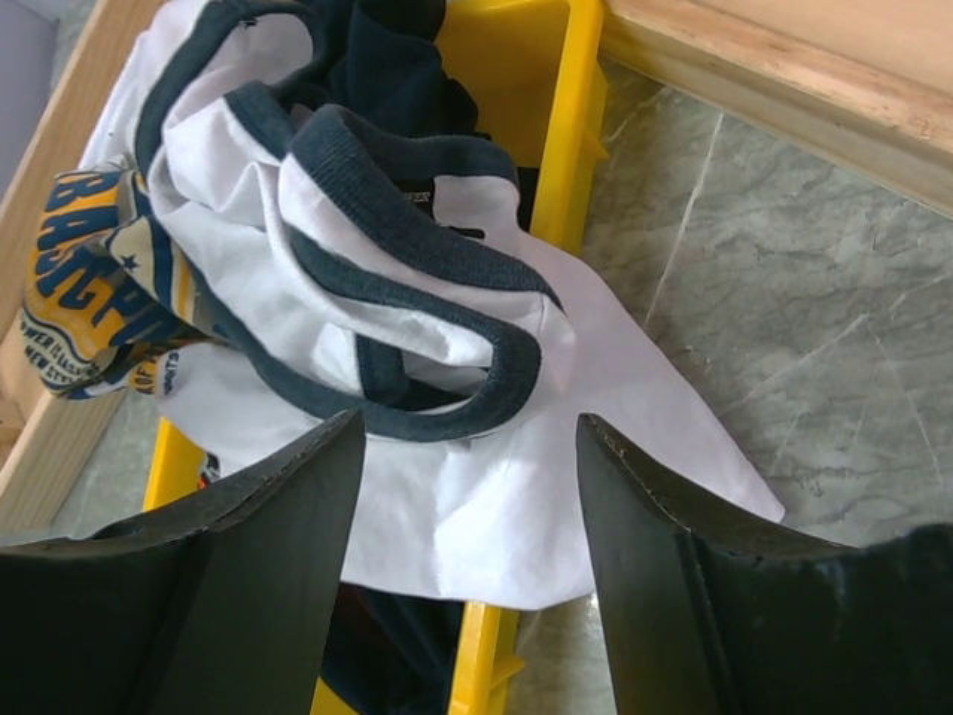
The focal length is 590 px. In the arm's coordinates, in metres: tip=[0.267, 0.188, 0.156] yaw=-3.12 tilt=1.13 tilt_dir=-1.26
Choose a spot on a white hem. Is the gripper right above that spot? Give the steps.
White hem: pixel (508, 492)
Spot straight below the gripper: (493, 429)
Gap right in the picture ≈ -0.026 m (measured parallel to the ground, though from here the point appears right of the landing spot)
Gap up in the picture ≈ -0.020 m
Picture right, in the arm's axes = (cos(yaw), sin(yaw)) = (cos(-3.12), sin(-3.12)) = (-1.000, -0.022)
Picture up, in the arm's axes = (-sin(yaw), cos(yaw)) = (0.022, -1.000)
Move = gap right * picture right + gap up * picture up = -0.026 * (-1.000, -0.022) + (-0.020) * (0.022, -1.000) = (0.026, 0.021) m
New position = tip + move = (0.267, 0.188) + (0.026, 0.021) = (0.293, 0.209) m
Length of the move = sqrt(0.026^2 + 0.021^2) = 0.033 m
Lined up (within 0.02 m)? 0.033 >= 0.02, so no
